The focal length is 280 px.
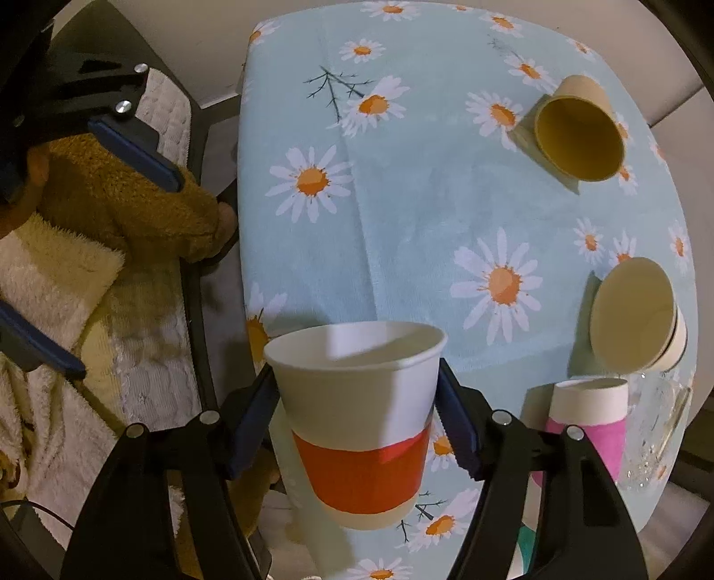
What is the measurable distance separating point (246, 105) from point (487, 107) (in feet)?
0.608

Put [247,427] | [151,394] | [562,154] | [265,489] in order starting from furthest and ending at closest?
[265,489]
[151,394]
[562,154]
[247,427]

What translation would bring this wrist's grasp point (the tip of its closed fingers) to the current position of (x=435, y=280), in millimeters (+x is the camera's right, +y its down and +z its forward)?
(45, -45, 19)

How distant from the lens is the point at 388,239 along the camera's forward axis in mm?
151

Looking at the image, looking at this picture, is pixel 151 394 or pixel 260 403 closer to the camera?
pixel 260 403

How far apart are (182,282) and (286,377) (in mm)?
476

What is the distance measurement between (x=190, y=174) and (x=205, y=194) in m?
0.045

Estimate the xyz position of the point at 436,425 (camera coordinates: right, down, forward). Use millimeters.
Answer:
(49, 76, 143)

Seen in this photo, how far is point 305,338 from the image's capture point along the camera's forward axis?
0.132 m

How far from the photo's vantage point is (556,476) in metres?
0.051

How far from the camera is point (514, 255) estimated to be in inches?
5.74

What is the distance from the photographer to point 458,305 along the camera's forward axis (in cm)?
14.6

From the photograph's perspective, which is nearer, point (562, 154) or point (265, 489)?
point (562, 154)

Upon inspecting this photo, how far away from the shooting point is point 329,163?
156 mm

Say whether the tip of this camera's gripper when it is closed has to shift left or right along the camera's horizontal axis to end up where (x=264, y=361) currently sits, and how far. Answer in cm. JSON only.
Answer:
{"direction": "left", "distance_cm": 5.3}

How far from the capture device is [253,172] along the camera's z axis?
15.9 cm

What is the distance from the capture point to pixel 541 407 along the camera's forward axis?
139 millimetres

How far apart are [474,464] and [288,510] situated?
73.6 centimetres

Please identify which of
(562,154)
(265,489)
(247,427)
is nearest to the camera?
(247,427)

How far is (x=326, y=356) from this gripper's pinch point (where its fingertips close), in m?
0.018

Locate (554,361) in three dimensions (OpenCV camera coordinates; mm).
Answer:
(132, 42, 140)

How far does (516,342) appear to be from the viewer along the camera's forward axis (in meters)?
0.143

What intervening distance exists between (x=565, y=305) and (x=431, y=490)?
0.150 meters

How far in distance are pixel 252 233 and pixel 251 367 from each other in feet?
1.598

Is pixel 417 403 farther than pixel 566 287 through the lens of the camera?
No

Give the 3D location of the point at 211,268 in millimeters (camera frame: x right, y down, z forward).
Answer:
(-335, -65, 583)

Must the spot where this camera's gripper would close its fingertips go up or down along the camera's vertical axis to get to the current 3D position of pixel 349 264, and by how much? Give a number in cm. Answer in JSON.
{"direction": "up", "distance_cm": 5.4}
